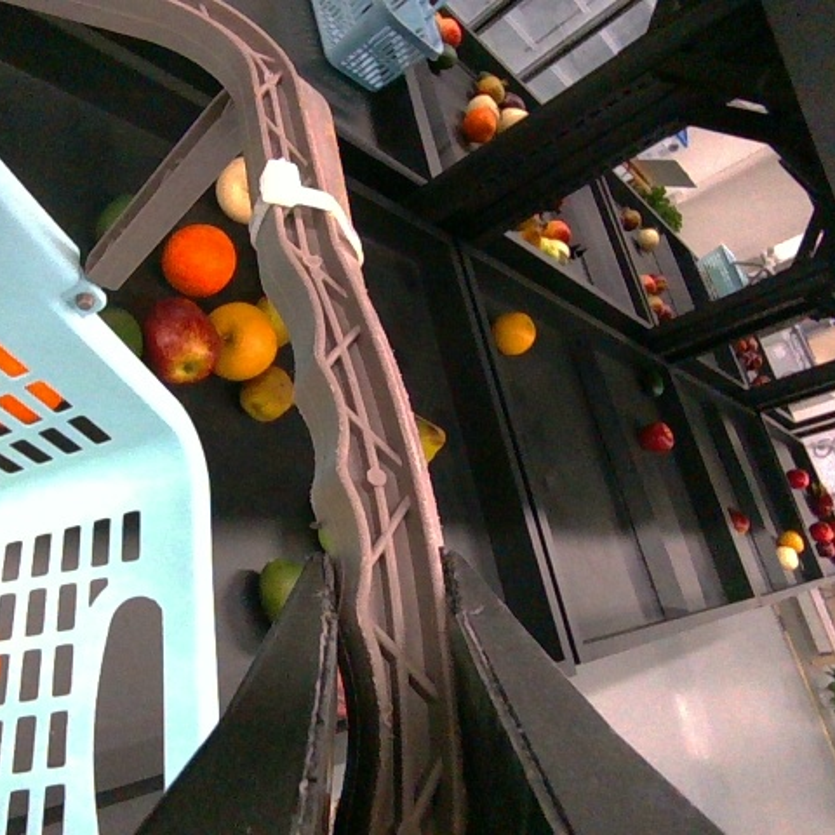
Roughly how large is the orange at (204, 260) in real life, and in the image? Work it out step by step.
Actual size: about 7.6 cm
Opposite edges: (162, 260), (235, 260)
Size in pixels = 235 - 162 = 73 px
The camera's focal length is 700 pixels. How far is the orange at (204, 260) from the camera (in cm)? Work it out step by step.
Distance = focal length * actual size / size in pixels = 700 * 7.6 / 73 = 72.9 cm
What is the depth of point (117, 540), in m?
0.290
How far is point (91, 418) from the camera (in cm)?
28.8
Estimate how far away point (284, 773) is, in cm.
6.1
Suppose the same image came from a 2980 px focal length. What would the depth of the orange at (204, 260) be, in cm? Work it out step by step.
Distance = focal length * actual size / size in pixels = 2980 * 7.6 / 73 = 310.2 cm
